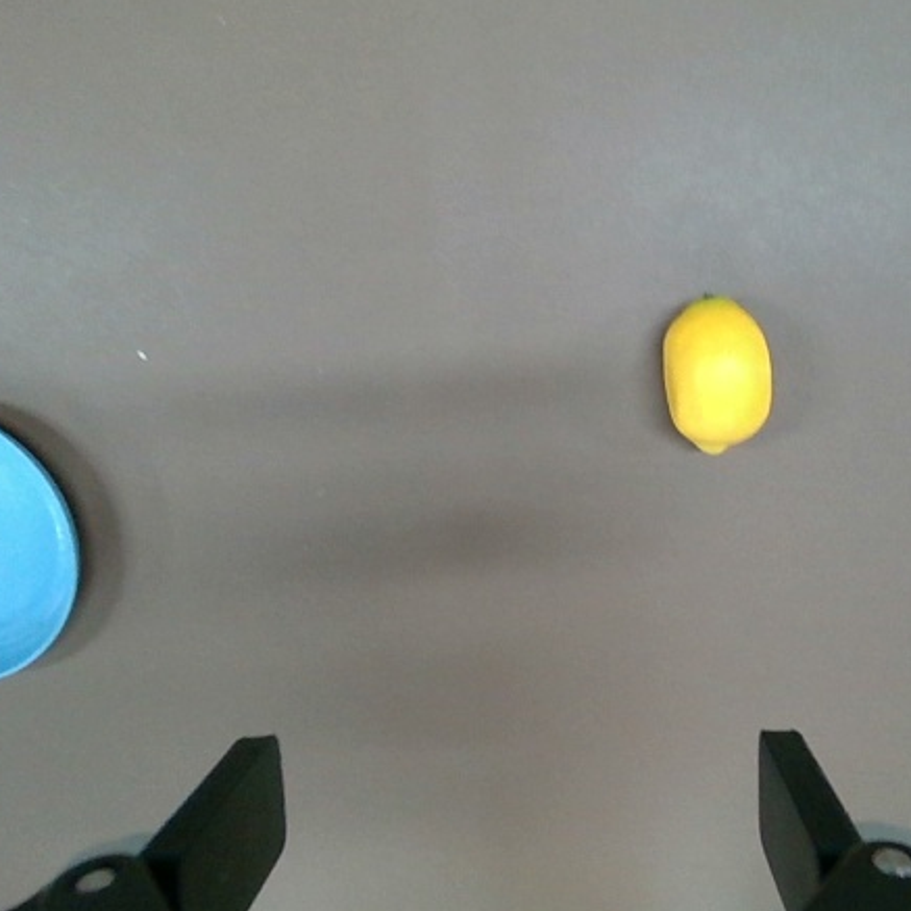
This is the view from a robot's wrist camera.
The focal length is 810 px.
How far is the lemon from the tool's pointing line, up or down, in the wrist camera image? Report lengths in cm. Round it.
Answer:
up: 9 cm
The lemon — how far ahead of the fingertips along the approach axis? Report lengths in cm. Round it.
Answer:
29 cm
Does aligning the hand with the lemon involve moving right?
Answer:
yes
